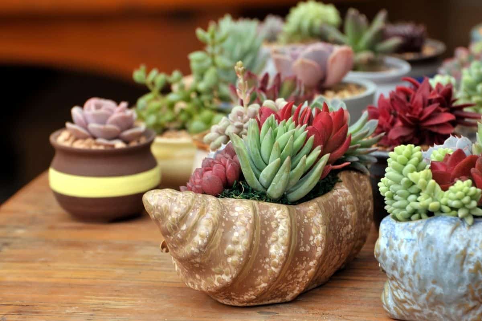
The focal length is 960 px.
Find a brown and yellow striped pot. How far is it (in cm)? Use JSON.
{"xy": [103, 179], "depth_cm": 86.0}
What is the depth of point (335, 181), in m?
0.75
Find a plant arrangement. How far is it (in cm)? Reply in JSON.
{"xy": [270, 202], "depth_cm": 70.2}
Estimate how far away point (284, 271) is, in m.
0.70
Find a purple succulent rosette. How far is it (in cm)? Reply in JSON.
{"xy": [313, 63], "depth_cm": 91.7}
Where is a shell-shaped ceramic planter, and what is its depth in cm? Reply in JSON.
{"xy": [262, 240], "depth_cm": 68.9}
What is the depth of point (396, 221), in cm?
67.6
